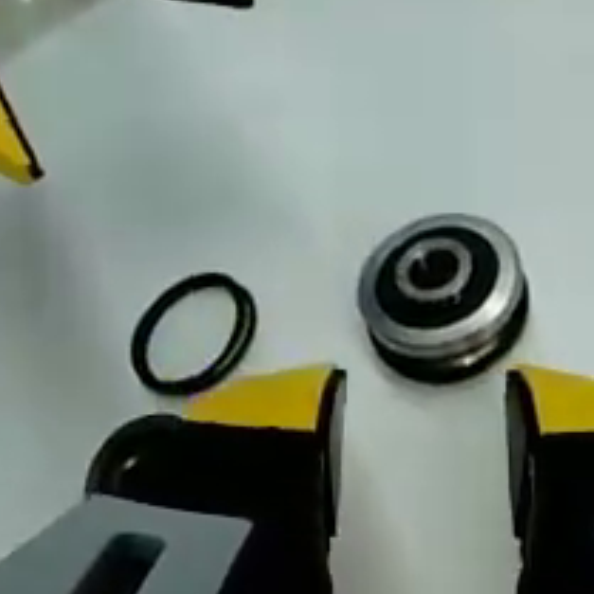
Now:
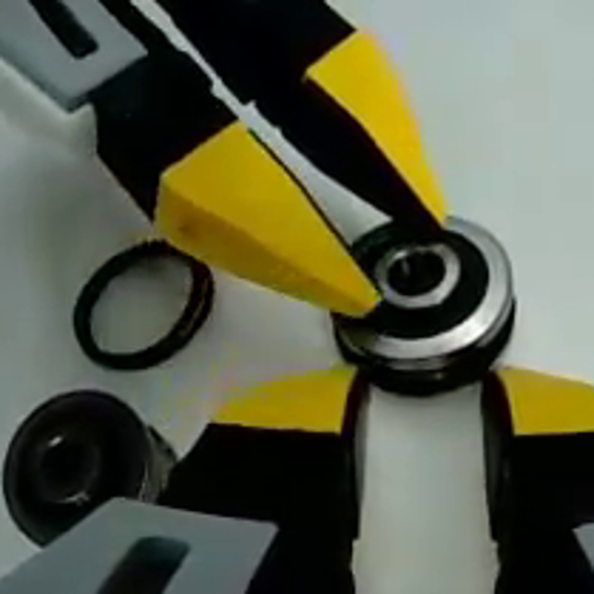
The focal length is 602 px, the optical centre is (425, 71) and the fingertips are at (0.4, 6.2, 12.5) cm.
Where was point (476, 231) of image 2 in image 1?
[484, 225]
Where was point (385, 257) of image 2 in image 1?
[405, 255]
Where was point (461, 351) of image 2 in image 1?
[474, 337]
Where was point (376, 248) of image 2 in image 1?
[397, 248]
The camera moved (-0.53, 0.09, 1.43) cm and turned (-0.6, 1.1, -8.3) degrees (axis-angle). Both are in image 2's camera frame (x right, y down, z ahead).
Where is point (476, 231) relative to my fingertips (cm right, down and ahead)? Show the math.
In image 1: (484, 225)
Lens distortion: small
Without the rotation = (484, 225) rotated by (0.6, -1.1, 8.3) degrees = (450, 224)
Disparity in x = 450 - 476 = -26 px
Pixels from centre = 450 - 425 = 25 px
Depth = (focal length * move right - pixels from centre * move ahead) / disparity = (602 * (-0.53) - 25 * 1.43) / (-26) = (-319.06 - 35.75) / (-26) = -354.81 / (-26) = 13.6 cm
Right of the camera ≈ 1.2 cm
Down from the camera ≈ 3.8 cm
From the fingertips = (right, down, depth) - fingertips = (1.2, 3.8, 13.6) - (0.4, 6.2, 12.5) = (0.8, -2.4, 1.1) cm
Between the fingers? no
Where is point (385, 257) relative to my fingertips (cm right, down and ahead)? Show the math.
In image 1: (405, 255)
Lens distortion: small
Without the rotation = (405, 255) rotated by (0.6, -1.1, 8.3) degrees = (368, 243)
Disparity in x = 368 - 385 = -17 px
Pixels from centre = 368 - 425 = -57 px
Depth = (focal length * move right - pixels from centre * move ahead) / disparity = (602 * (-0.53) - (-57) * 1.43) / (-17) = (-319.06 - (-81.51)) / (-17) = -237.55 / (-17) = 14.0 cm
Right of the camera ≈ -1.0 cm
Down from the camera ≈ 4.5 cm
From the fingertips = (right, down, depth) - fingertips = (-1.0, 4.5, 14.0) - (0.4, 6.2, 12.5) = (-1.4, -1.7, 1.5) cm
Between the fingers? maybe
